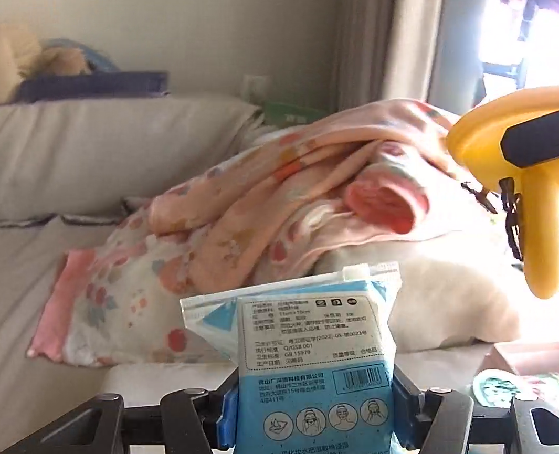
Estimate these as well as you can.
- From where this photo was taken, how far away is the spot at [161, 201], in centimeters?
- Around 57.7 cm.
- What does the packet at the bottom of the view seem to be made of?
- It seems to be made of thin, shiny plastic.
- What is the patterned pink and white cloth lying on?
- It is lying on the pale cushioned seat or couch.
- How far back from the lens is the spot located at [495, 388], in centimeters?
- Around 27.6 cm.
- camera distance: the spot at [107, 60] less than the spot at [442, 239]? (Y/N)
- N.
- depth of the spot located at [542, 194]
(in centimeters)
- Around 12.5 cm.
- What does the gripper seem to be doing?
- It seems to be gripping and holding up a packet.
